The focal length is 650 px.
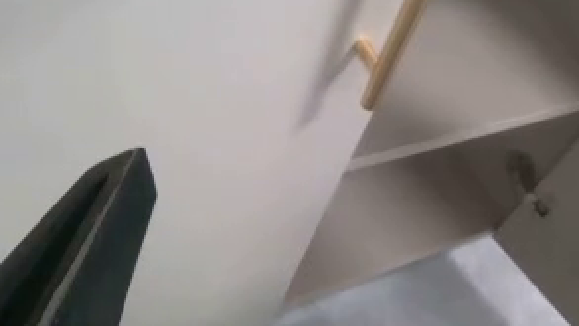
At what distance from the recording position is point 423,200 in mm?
893

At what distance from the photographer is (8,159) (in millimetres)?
319

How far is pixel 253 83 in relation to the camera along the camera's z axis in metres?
0.37

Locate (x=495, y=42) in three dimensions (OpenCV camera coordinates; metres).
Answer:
(0.231, -0.135, 0.714)

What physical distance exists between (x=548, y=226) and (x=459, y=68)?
0.927 ft

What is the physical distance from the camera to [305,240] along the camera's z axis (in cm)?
60.1

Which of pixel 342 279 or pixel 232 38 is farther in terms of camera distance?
pixel 342 279

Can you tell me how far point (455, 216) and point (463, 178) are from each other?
0.217ft

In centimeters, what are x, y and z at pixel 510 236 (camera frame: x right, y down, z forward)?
(30.8, 10.2, 87.2)

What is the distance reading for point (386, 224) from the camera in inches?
33.64

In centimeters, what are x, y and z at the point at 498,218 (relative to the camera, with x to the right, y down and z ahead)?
(29.7, 7.8, 88.9)

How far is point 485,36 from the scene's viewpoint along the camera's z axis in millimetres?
718

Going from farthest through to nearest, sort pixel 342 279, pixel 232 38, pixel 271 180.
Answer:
pixel 342 279 > pixel 271 180 > pixel 232 38

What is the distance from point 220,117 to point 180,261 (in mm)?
175

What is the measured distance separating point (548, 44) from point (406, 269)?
1.342ft

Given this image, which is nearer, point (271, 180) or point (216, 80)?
point (216, 80)

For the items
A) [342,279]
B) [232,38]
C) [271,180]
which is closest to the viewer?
[232,38]

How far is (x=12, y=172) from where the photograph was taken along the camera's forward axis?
32.8cm

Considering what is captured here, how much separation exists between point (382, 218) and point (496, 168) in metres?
0.18

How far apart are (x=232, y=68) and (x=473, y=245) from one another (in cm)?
78.5

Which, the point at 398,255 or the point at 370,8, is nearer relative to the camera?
the point at 370,8

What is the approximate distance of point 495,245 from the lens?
1041 mm

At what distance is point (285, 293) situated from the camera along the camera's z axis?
690 millimetres
